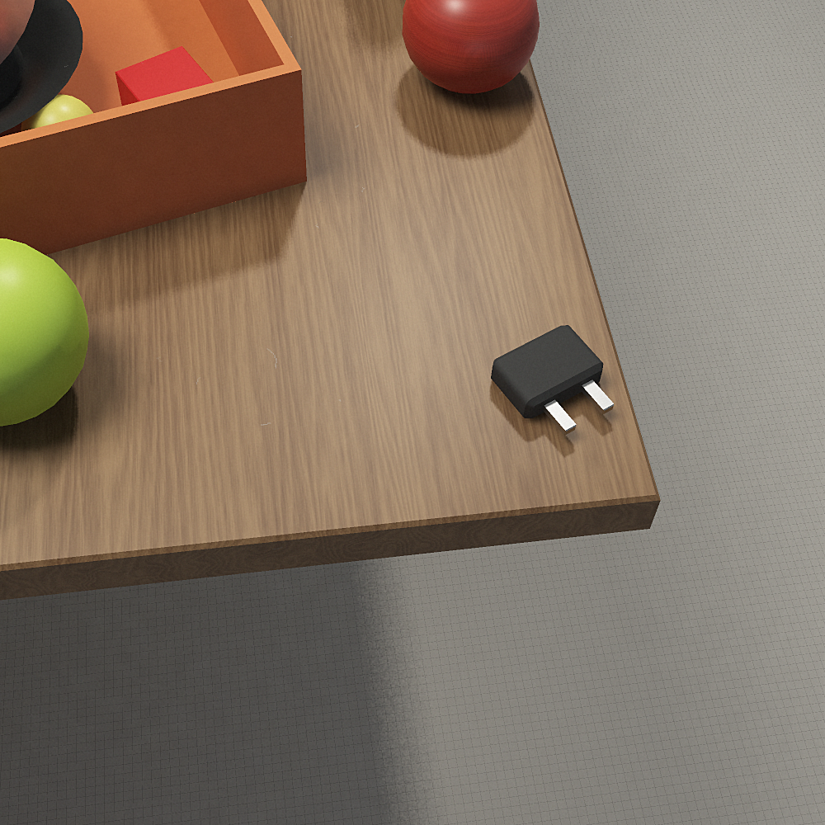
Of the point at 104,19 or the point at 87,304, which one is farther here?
the point at 104,19

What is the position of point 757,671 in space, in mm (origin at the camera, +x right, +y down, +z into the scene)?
(404, 303, 1469)

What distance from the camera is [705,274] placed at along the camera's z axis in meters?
1.82

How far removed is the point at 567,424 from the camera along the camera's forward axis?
0.57m

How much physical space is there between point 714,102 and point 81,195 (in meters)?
1.61

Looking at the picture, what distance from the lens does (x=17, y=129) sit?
26.86 inches

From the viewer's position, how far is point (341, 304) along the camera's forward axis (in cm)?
62.3

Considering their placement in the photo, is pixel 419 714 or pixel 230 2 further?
pixel 419 714

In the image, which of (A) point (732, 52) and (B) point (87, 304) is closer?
(B) point (87, 304)

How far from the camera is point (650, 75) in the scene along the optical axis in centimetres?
206.9

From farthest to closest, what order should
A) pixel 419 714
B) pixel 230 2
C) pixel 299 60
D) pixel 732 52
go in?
pixel 732 52 → pixel 419 714 → pixel 299 60 → pixel 230 2

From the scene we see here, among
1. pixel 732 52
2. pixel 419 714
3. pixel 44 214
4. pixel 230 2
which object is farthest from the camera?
pixel 732 52

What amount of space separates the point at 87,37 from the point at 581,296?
1.084 ft

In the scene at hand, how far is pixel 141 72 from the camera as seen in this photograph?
25.74 inches

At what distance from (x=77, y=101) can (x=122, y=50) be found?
0.09 m

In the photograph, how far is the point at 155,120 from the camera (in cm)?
59.8

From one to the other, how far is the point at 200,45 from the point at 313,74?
0.07m

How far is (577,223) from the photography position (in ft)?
2.17

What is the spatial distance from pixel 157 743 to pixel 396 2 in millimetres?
926

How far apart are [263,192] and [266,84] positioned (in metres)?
0.07

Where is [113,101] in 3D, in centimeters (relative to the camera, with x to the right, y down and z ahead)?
(-16.6, -17.3, 69.8)

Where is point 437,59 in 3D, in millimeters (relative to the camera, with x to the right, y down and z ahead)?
(14, -190, 676)

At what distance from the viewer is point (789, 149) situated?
1.98 metres
